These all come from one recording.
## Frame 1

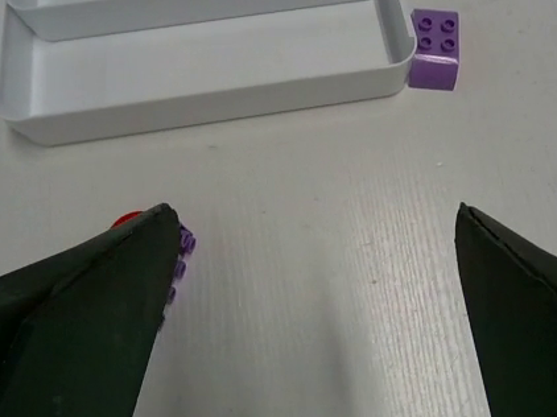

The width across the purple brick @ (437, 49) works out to 2.9 centimeters.
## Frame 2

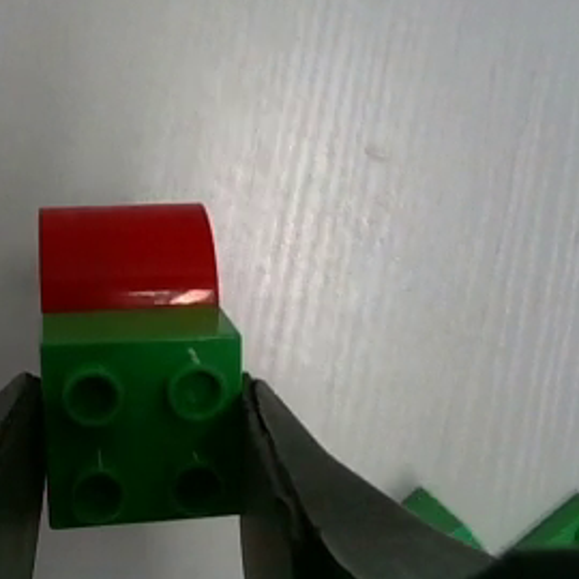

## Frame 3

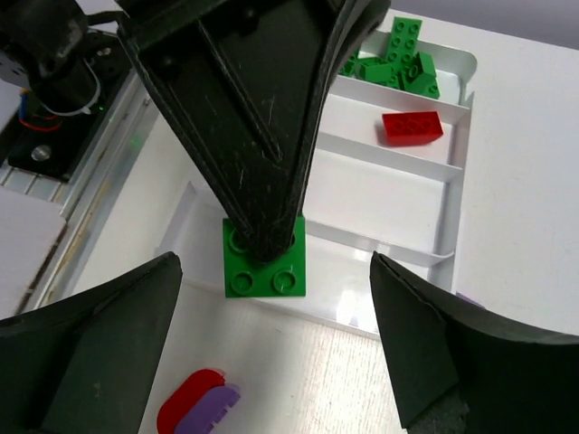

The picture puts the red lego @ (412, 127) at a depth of 39.4 centimeters.
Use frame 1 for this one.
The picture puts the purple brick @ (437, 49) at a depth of 35.7 centimeters.
